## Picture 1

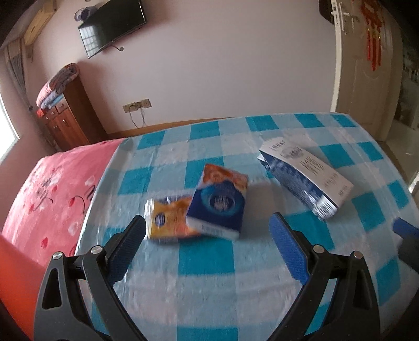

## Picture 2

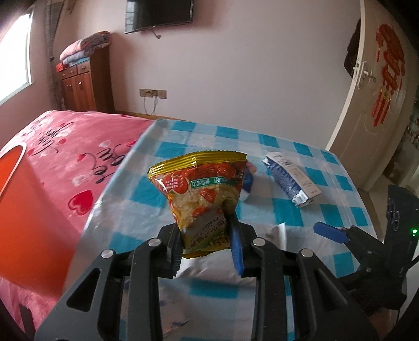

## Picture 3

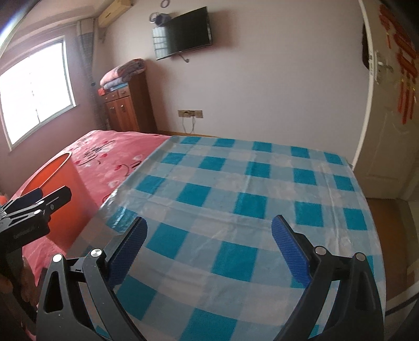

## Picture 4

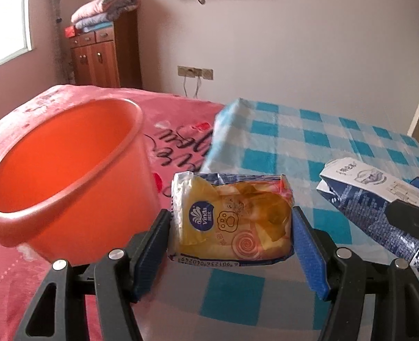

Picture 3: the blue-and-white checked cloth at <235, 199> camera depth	29.7cm
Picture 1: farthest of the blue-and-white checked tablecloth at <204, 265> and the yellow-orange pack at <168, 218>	the yellow-orange pack
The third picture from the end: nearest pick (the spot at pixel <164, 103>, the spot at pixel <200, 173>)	the spot at pixel <200, 173>
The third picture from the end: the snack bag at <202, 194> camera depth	9.5cm
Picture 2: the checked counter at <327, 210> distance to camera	24.6cm
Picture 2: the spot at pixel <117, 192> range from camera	22.4cm
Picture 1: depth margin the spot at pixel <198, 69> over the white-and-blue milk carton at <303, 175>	93.0cm
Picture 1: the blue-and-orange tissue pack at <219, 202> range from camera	15.0cm
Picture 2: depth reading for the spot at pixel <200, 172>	10.1cm
